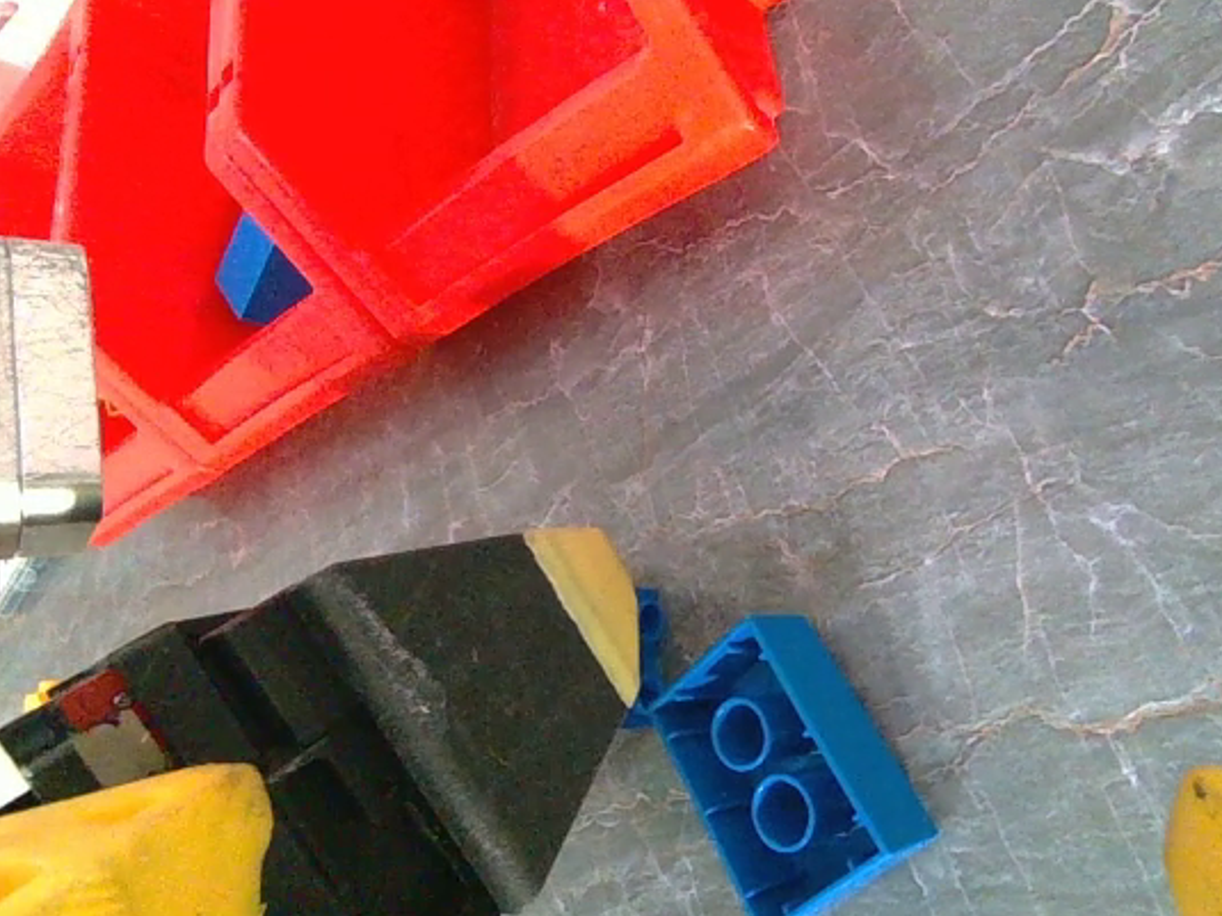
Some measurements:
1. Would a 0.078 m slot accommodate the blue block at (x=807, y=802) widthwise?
yes
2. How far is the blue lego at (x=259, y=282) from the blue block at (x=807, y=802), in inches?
10 in
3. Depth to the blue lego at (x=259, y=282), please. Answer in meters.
0.30 m
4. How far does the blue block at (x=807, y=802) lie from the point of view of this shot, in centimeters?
16 cm
